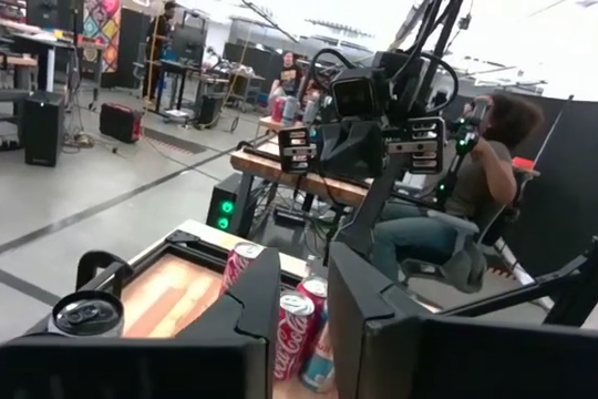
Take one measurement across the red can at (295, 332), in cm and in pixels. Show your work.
Physical size ≈ 12.5 cm
Edges: (292, 376), (299, 293)
Size in the image = √((299 − 292)² + (376 − 293)²) = 83 px
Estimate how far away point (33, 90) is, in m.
3.49
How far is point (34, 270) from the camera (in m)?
1.94
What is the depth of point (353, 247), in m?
0.66
